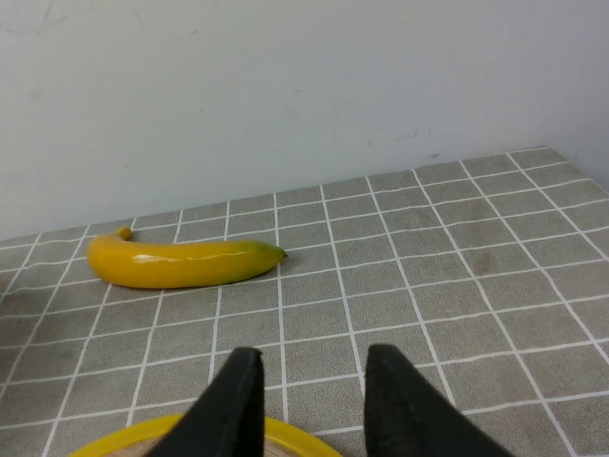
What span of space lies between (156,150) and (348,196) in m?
0.196

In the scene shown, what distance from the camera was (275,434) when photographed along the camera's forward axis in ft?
0.993

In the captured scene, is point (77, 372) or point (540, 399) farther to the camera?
point (77, 372)

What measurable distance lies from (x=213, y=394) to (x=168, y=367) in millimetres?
310

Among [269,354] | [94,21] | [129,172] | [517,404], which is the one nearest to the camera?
[517,404]

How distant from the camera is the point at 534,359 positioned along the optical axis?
0.348 meters

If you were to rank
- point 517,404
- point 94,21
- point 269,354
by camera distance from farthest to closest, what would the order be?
point 94,21
point 269,354
point 517,404

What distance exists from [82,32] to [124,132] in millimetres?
96

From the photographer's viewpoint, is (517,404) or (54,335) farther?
(54,335)

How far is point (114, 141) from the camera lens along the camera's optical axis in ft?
1.839

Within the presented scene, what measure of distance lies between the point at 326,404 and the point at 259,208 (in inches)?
10.99

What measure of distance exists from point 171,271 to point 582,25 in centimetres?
43.7

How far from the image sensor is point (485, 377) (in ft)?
1.116

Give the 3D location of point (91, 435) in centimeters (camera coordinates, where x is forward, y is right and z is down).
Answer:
(34.1, -12.8, 12.4)

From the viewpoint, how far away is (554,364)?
342 mm

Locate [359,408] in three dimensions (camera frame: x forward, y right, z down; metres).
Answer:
(0.331, 0.032, 0.104)

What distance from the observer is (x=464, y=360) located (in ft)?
1.162

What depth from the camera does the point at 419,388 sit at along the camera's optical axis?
0.311 feet

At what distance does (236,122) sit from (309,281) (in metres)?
0.195

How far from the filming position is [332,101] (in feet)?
1.840

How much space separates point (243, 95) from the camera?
0.549 meters

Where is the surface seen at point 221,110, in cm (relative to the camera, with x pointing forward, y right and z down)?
(55.4, -8.0, -11.4)
